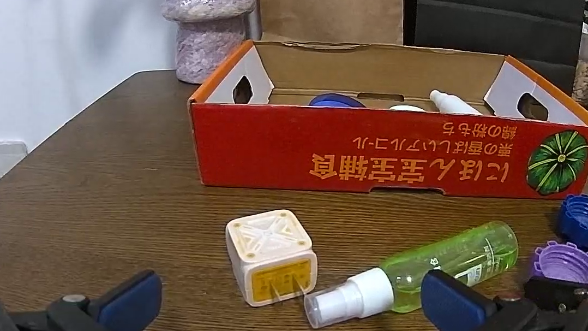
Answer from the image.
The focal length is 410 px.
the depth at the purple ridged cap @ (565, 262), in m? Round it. roughly 0.20m
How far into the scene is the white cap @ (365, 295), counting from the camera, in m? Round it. roughly 0.19m
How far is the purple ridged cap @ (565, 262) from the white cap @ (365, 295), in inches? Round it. roughly 5in
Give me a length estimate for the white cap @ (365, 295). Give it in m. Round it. roughly 0.04m
